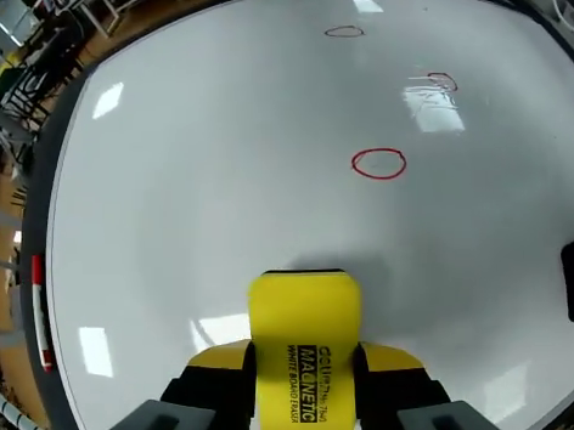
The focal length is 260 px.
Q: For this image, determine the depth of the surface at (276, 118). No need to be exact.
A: Roughly 0.19 metres
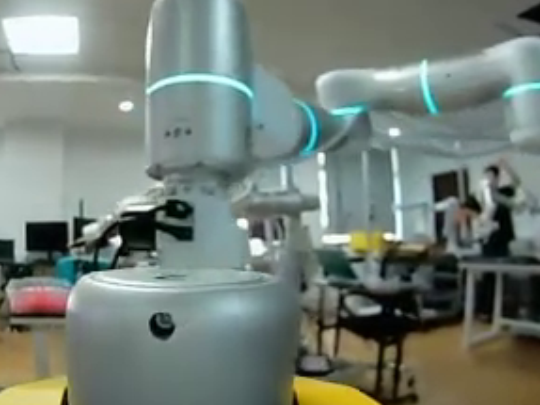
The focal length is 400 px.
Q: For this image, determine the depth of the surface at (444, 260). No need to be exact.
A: Roughly 4.37 metres
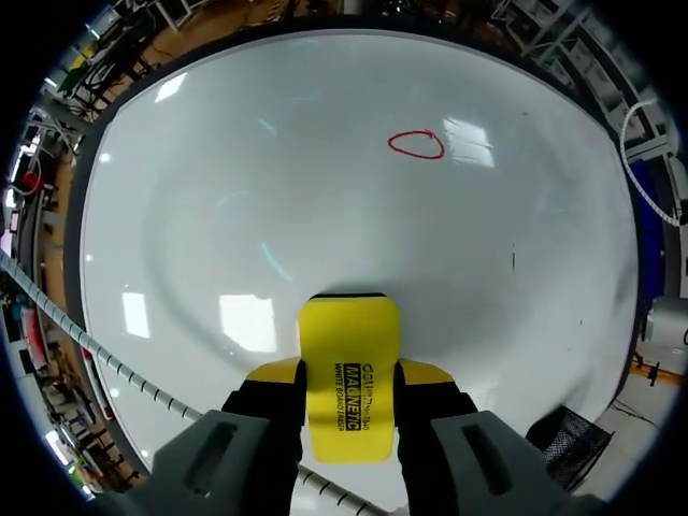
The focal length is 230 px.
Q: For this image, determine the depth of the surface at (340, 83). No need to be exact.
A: Roughly 0.13 metres
